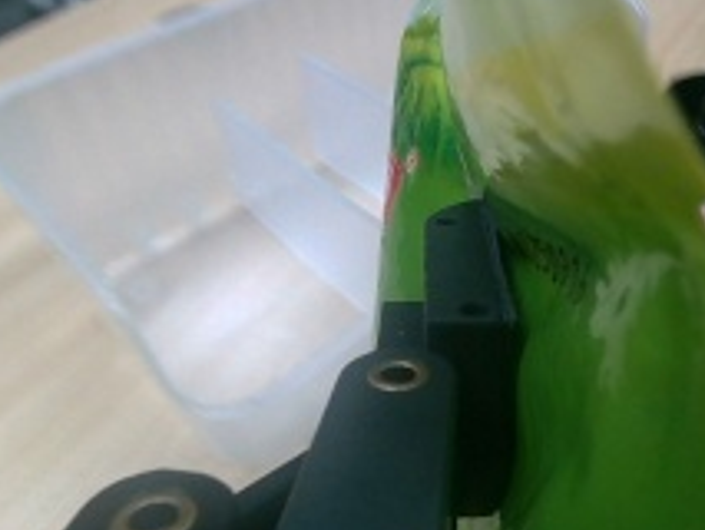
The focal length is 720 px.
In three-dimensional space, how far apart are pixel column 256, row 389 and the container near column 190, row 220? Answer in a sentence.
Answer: I'd say 0.10 m.
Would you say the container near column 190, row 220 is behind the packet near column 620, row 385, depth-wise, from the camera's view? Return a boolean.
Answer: true
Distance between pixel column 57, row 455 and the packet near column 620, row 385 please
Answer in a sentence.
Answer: I'd say 0.25 m.
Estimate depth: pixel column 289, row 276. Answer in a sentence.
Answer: I'd estimate 0.32 m.
